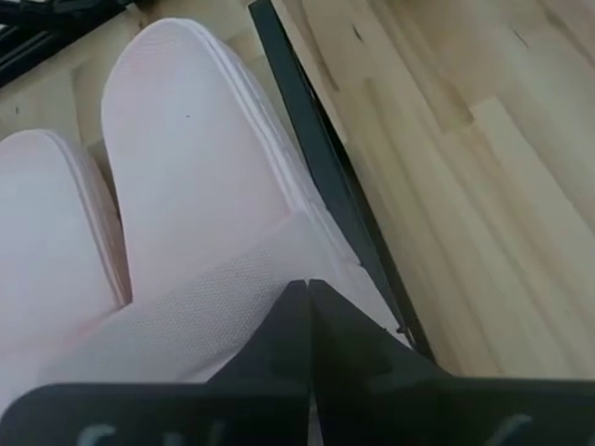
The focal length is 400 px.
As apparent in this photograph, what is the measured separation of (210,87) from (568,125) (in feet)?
0.843

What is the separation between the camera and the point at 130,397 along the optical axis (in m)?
0.033

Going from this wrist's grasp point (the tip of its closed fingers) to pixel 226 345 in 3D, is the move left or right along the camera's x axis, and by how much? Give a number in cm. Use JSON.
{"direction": "left", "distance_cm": 2.6}

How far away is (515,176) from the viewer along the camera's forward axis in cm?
29.2

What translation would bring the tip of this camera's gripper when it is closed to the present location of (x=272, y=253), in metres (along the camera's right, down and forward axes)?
(-0.011, -0.010, 0.017)

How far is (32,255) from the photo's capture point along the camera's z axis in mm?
200

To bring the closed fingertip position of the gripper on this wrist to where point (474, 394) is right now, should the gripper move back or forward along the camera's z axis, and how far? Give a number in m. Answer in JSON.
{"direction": "back", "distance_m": 0.074}

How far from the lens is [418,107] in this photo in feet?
1.044

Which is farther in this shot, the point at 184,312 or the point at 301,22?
the point at 301,22

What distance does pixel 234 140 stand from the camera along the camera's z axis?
0.159 m

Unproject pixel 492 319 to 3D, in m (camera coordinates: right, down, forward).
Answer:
(0.130, 0.064, 0.275)

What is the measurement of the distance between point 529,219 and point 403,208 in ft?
0.273

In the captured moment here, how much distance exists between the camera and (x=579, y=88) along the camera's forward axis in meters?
0.295

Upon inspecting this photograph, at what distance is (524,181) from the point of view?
289 millimetres

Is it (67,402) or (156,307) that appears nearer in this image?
(67,402)

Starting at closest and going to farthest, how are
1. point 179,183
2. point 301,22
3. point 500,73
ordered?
point 179,183
point 500,73
point 301,22

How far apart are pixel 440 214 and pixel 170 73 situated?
0.684ft

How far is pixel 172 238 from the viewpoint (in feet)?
0.539

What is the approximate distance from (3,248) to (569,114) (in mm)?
374

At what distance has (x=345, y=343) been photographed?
7.0cm

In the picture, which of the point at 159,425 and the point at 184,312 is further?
the point at 184,312

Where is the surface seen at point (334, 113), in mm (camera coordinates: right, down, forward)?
(29, -90, 332)

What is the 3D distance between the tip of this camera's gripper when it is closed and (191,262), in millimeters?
66

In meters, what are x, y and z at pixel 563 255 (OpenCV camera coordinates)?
(0.175, 0.022, 0.275)

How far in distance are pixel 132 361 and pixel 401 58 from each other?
30.1 centimetres

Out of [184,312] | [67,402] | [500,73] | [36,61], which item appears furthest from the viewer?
[36,61]

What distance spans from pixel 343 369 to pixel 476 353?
240 millimetres
